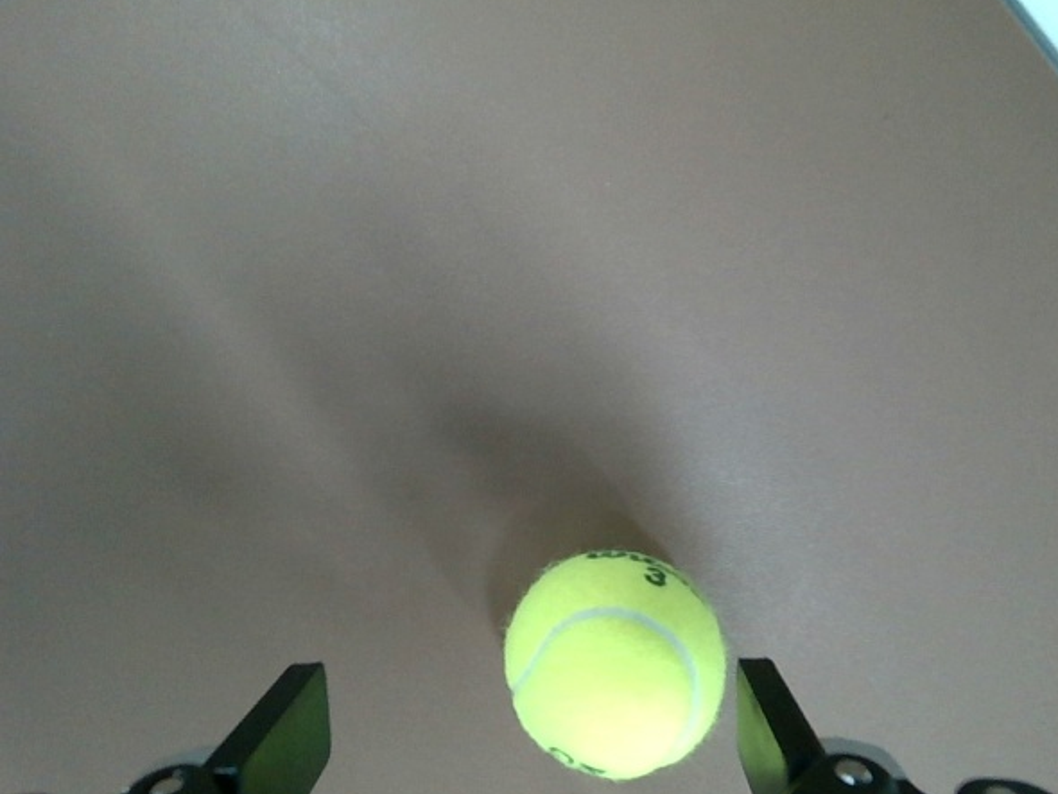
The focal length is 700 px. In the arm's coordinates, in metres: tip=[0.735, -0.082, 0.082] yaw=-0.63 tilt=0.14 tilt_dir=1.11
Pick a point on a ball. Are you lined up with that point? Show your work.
Ball: at (615, 662)
Going straight down, the gripper lands at: (540, 641)
Gap right in the picture: about 0.020 m
Gap up in the picture: about -0.002 m
Picture right, in the arm's axes = (cos(yaw), sin(yaw)) = (cos(-0.63), sin(-0.63)) = (0.808, -0.589)
Picture up, in the arm's axes = (-sin(yaw), cos(yaw)) = (0.589, 0.808)
Move = gap right * picture right + gap up * picture up = 0.020 * (0.808, -0.589) + (-0.002) * (0.589, 0.808) = (0.015, -0.013) m
New position = tip + move = (0.735, -0.082) + (0.015, -0.013) = (0.750, -0.095) m
Length of the move = sqrt(0.015^2 + (-0.013)^2) = 0.01985 m
Lined up (within 0.02 m)? 0.01985 < 0.02, so yes
